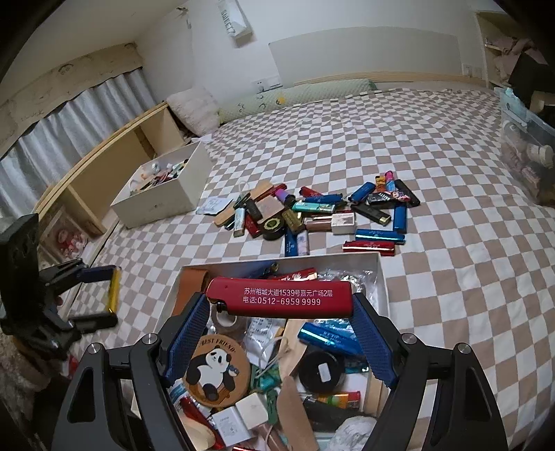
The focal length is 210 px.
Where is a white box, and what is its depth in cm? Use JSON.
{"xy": [178, 196], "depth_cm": 54.1}
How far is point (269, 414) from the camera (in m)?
0.168
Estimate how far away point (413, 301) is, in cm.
22.7
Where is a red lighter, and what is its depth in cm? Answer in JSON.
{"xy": [236, 296], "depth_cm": 10.9}
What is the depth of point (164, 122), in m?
0.942
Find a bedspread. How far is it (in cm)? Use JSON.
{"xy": [368, 135], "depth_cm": 55.0}
